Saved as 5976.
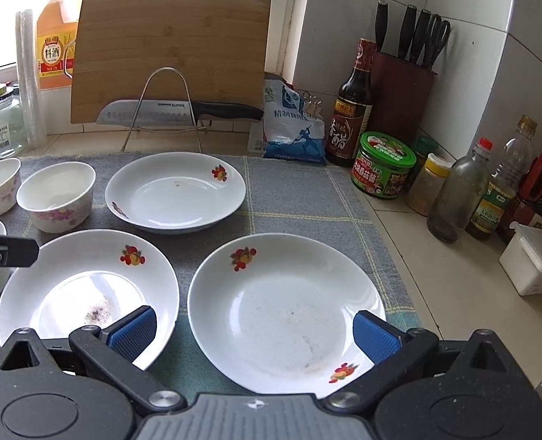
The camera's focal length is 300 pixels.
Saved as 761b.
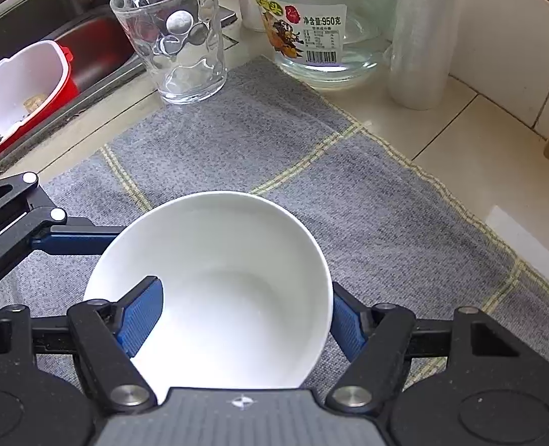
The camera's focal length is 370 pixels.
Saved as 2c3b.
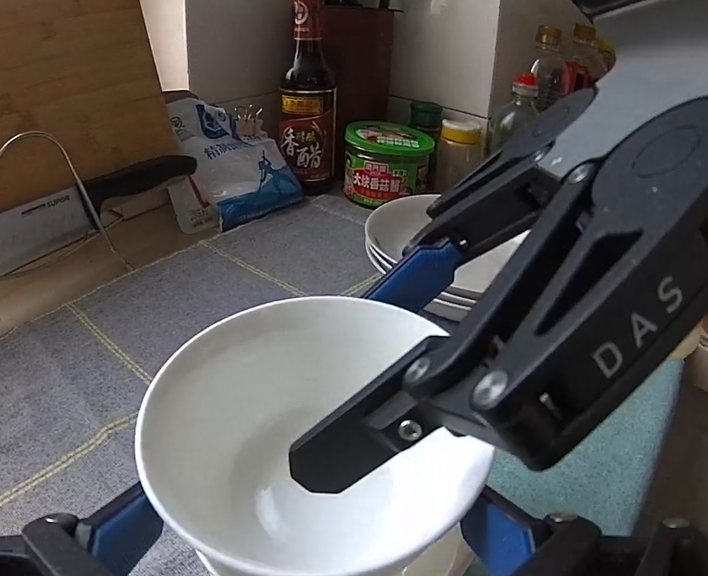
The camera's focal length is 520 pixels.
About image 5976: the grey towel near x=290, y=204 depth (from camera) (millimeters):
437
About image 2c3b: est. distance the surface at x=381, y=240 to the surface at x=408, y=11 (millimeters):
372
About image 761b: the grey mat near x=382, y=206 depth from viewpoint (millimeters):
224
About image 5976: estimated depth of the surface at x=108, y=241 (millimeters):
288
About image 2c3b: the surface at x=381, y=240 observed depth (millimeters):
450
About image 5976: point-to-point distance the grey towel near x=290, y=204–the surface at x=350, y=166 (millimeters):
201
